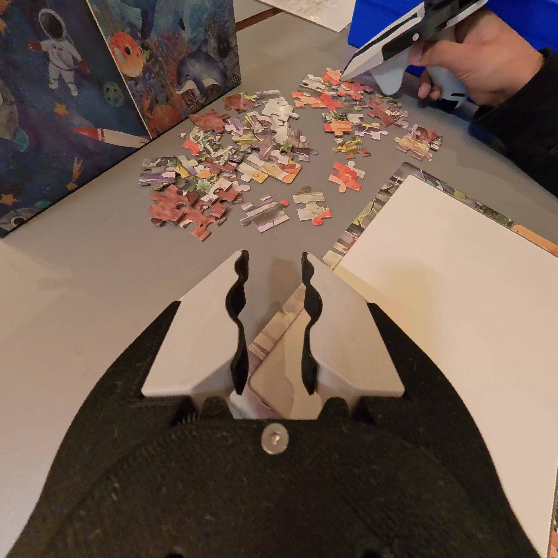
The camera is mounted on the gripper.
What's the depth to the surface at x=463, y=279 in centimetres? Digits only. 20.5
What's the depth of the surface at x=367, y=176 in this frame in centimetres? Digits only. 25.1
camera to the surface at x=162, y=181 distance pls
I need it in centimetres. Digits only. 21.0
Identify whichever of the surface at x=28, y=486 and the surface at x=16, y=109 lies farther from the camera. surface at x=16, y=109
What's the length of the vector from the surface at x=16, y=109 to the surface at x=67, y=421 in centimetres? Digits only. 19.8
